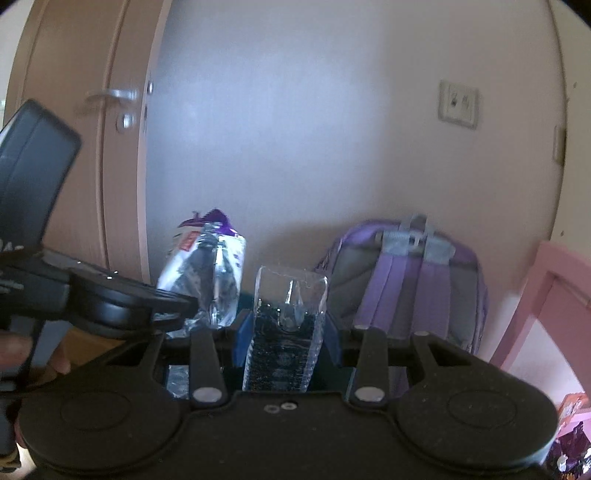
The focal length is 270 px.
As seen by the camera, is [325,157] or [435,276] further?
[325,157]

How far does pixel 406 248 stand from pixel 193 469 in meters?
0.47

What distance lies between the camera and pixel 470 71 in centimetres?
37.3

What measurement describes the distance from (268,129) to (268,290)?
0.50 metres

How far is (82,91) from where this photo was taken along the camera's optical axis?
19.57 inches

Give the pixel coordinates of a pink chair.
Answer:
(547, 295)

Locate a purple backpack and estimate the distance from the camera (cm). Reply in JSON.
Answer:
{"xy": [406, 281], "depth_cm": 42.9}

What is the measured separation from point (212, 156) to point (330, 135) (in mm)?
273

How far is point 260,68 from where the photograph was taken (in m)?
0.51

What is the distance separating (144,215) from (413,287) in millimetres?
612

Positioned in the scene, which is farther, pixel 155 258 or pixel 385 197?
pixel 155 258

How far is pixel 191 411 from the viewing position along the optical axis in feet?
0.17

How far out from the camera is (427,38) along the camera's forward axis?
38.1 centimetres

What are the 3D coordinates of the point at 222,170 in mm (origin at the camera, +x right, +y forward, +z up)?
(-150, 598, 182)

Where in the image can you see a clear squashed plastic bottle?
(288, 318)

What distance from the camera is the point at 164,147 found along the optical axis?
62.8 cm

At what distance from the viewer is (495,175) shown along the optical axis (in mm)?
417

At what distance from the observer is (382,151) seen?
1.594 ft

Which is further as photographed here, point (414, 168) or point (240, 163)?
point (240, 163)

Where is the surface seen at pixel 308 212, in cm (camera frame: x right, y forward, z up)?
(4.1, 56.6, 7.8)
